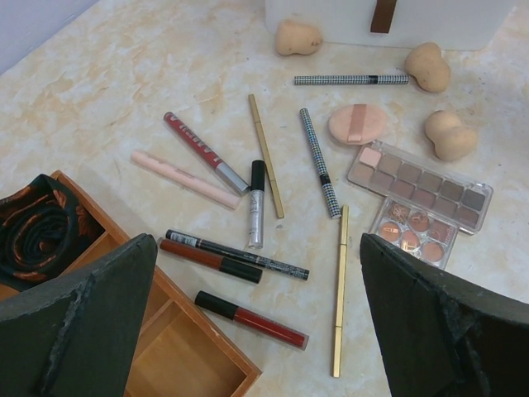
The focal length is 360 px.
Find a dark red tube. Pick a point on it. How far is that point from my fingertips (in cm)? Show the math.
Where the fingertips would meet: pixel (256, 245), depth ≈ 14.9 cm
Dark red tube: pixel (251, 318), depth ≈ 30.6 cm
Forward = object depth - fingertip depth = 30.6 - 14.9 = 15.7 cm
Right of the fingertips ≈ -0.4 cm
Down from the fingertips ≈ 8.4 cm
Straight-line distance = sqrt(forward^2 + right^2 + down^2) = sqrt(15.7^2 + (-0.4)^2 + 8.4^2) = 17.8 cm
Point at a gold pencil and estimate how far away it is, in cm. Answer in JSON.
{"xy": [340, 289], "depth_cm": 31.9}
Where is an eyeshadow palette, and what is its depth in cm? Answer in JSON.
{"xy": [421, 182], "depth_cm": 35.5}
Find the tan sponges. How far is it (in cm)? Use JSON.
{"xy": [450, 136], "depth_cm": 34.4}
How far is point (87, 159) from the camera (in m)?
0.396
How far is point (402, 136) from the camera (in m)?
0.381
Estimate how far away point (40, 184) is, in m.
0.305
